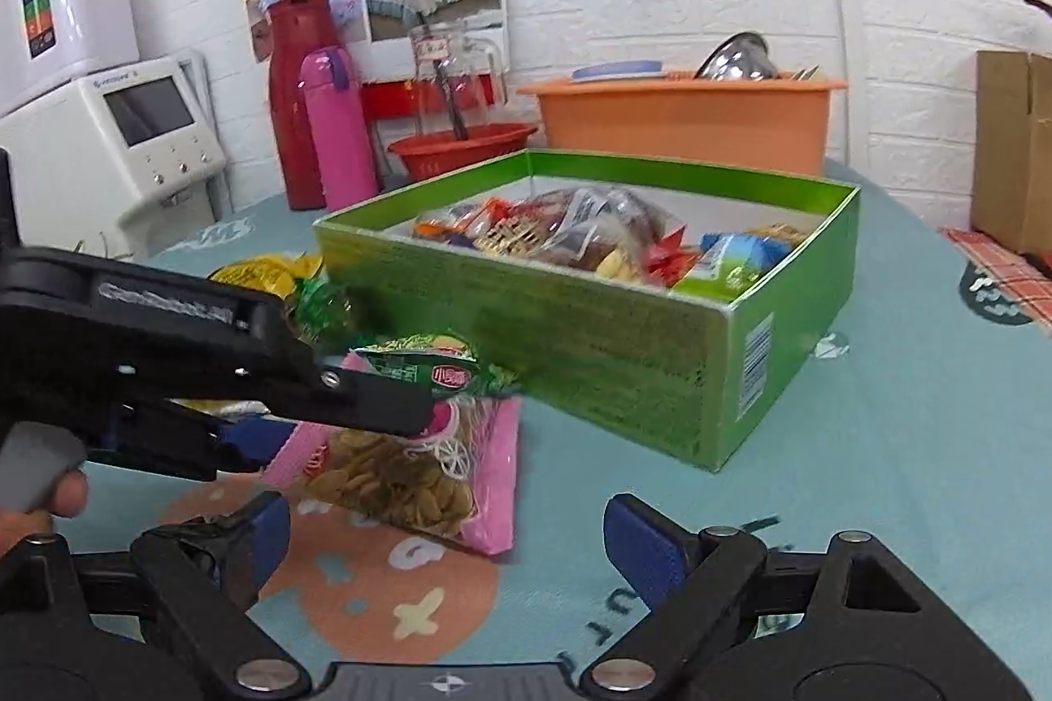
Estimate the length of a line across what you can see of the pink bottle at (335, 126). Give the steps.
Actual size ≈ 6.1 cm
Opposite edges: (311, 132), (365, 121)
Apparent size = √((365 - 311)² + (132 - 121)²) = 55 px
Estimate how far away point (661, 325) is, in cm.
20.0
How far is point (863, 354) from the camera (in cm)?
25.7
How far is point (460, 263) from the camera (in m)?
0.27
